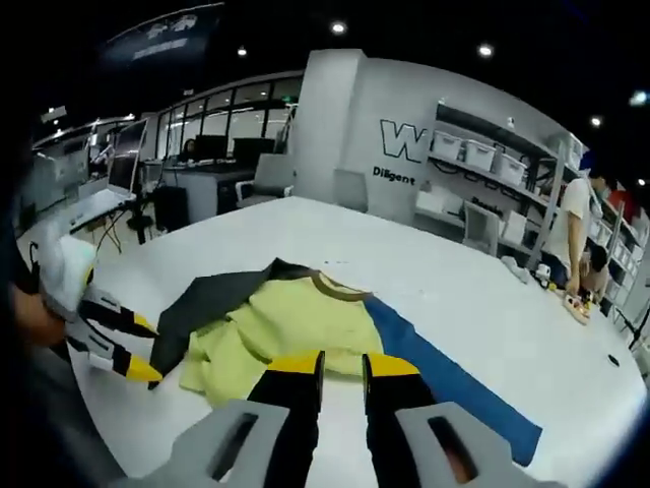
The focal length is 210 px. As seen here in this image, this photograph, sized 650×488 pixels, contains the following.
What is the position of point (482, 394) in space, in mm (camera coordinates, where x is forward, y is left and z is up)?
(223, -228, -219)

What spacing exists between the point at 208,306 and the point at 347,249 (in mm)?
419

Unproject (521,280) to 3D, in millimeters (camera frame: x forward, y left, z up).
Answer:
(667, -792, -108)

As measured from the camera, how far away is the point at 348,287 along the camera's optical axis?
450 millimetres

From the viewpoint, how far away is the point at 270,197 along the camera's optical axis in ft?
6.880

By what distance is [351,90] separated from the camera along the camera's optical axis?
194.5cm

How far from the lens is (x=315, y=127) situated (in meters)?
2.223

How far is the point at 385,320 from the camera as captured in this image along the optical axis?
363 millimetres

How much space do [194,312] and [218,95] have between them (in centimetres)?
490.9

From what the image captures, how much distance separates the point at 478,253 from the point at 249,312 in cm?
98.4

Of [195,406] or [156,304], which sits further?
[156,304]

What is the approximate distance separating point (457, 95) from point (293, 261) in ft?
9.158

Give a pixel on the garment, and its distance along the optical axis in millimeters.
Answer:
[295,320], 307 millimeters

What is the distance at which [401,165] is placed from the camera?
2325mm

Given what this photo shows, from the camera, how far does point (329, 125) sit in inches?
85.54

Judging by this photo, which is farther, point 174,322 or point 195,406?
point 174,322

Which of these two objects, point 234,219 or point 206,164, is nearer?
point 234,219

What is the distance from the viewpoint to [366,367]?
9.2cm
